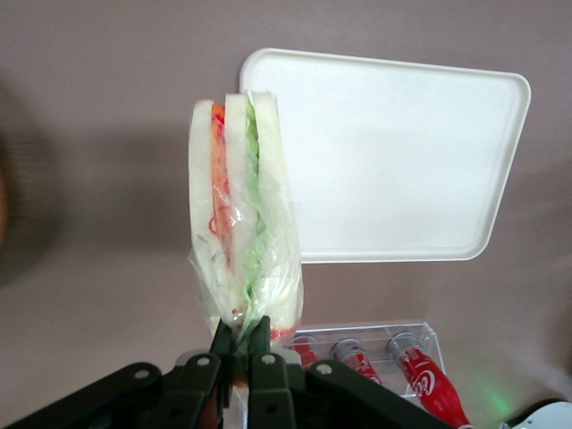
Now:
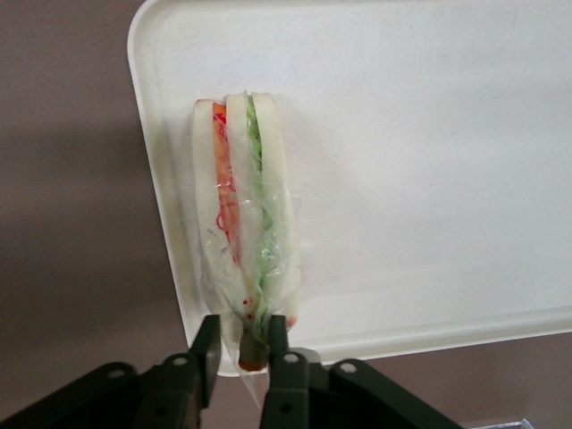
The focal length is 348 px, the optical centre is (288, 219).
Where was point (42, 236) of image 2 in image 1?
[171, 166]
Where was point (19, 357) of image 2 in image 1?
[137, 239]
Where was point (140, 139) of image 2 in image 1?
hidden
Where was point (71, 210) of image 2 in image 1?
hidden
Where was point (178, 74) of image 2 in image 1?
[264, 89]
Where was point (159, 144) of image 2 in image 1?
hidden
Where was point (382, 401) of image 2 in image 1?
on the gripper
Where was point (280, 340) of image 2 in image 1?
on the gripper
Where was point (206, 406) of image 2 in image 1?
on the gripper
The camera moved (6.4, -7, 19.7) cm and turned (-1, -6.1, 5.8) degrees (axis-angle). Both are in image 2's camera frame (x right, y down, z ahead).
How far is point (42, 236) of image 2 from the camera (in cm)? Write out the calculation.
Same point in image 1: (171, 166)
Lens distortion: small
Without the rotation = (171, 166) rotated by (1, 6.1, -5.8) degrees = (206, 171)
Shift in x = 206 - 42 = 164 px
Pixels from centre = 206 - 288 = -82 px
Depth = (focal length · move right - pixels from centre · move ahead) / shift = (348 · 6.4 - (-82) · 19.7) / 164 = (2227.2 - (-1615.4)) / 164 = 3842.6 / 164 = 23.4 cm
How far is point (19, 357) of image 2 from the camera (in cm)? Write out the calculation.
Same point in image 1: (137, 239)
Lens distortion: small
Without the rotation = (137, 239) rotated by (1, 6.1, -5.8) degrees = (182, 245)
Shift in x = 182 - 19 = 163 px
Pixels from centre = 182 - 288 = -106 px
Depth = (focal length · move right - pixels from centre · move ahead) / shift = (348 · 6.4 - (-106) · 19.7) / 163 = (2227.2 - (-2088.2)) / 163 = 4315.4 / 163 = 26.5 cm
